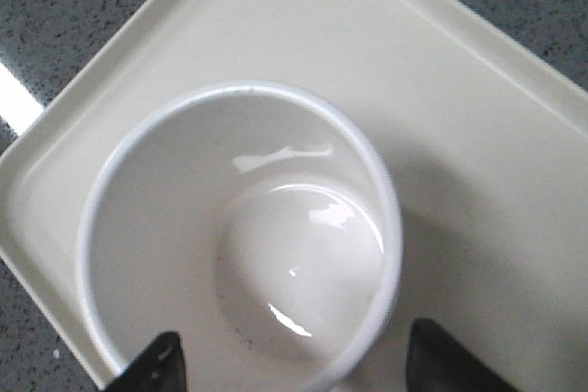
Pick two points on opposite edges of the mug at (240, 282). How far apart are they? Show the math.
Physical size: about 9.0 cm
Edge pixels: (90, 192), (362, 355)
Apparent size = sqrt((362 - 90)^2 + (355 - 192)^2) = 317 px
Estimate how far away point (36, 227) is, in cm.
26.7
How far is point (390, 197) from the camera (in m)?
0.144
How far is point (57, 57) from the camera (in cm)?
28.5
